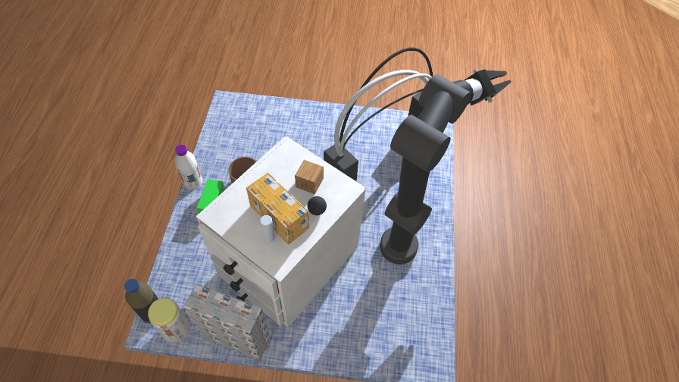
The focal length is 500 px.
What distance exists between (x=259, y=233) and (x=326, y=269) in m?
0.246

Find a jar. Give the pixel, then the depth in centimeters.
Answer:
(169, 320), 113.8 centimeters

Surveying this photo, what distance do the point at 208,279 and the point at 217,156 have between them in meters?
0.411

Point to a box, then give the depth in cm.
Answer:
[278,208], 104.5 cm

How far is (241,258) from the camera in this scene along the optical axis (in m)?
1.074

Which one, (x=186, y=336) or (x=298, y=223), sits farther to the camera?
(x=186, y=336)

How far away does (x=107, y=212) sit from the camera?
2260mm

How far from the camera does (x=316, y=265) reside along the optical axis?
46.49 inches

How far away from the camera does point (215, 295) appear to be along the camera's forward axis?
1093 millimetres

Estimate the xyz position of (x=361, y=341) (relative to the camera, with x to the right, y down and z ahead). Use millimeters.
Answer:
(56, 376, 1261)

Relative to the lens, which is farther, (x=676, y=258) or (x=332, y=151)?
(x=676, y=258)

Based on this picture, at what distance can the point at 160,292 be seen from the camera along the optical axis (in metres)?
1.317

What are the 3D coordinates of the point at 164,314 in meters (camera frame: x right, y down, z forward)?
(-0.399, 0.280, 1.145)

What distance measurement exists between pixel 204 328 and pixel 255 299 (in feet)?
0.459

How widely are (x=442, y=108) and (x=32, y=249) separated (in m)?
1.930

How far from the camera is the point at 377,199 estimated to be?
1495 millimetres

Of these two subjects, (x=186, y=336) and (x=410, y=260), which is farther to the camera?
(x=410, y=260)

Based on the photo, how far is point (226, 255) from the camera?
1.131 metres

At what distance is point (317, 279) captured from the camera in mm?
1250

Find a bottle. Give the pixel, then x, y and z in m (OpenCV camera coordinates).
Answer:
[139, 298], at (-0.461, 0.247, 1.162)
